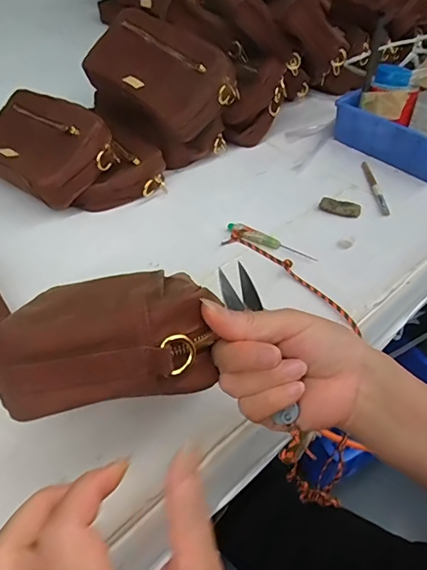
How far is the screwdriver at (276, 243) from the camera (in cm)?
51.9
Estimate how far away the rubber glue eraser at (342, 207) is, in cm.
57.0
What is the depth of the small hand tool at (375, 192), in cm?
61.9
